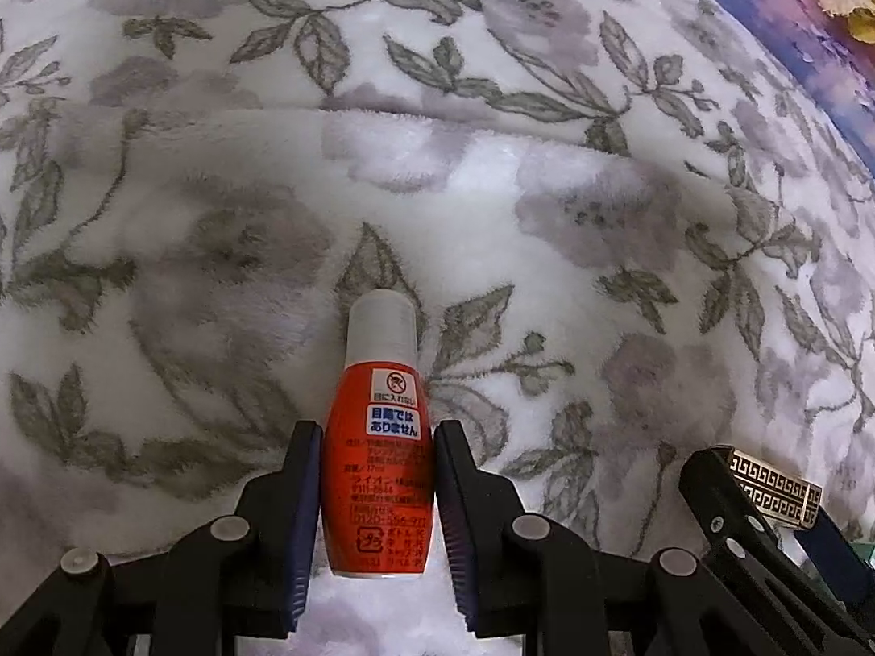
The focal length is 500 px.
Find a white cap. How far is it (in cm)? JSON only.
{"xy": [381, 320], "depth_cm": 13.2}
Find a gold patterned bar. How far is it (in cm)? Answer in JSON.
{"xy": [770, 492], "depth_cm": 13.7}
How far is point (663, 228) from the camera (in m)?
0.173
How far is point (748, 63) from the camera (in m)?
0.221
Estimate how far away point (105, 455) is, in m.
0.125
